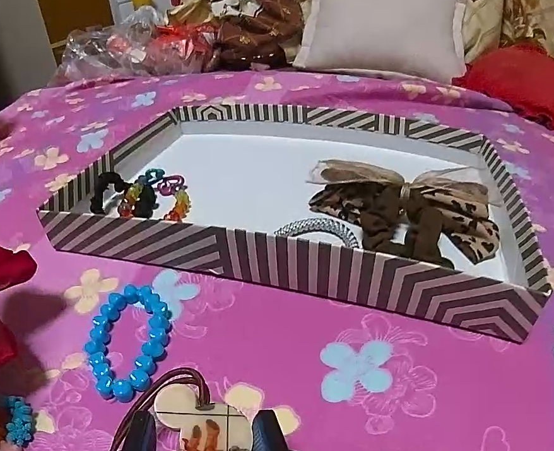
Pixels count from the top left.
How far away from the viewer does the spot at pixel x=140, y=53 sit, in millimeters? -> In camera coordinates, the spot at pixel x=140, y=53 has a depth of 962 mm.
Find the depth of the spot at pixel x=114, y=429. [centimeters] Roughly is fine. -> The depth of the spot at pixel x=114, y=429 is 14 cm.
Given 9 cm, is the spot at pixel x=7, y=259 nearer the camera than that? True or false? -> False
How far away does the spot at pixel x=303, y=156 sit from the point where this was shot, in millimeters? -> The spot at pixel x=303, y=156 lies at roughly 368 mm from the camera.
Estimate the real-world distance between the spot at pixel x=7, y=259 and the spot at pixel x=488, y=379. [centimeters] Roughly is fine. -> From the spot at pixel x=7, y=259 to the spot at pixel x=488, y=379 it is 26 cm.
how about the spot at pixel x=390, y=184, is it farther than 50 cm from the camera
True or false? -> False
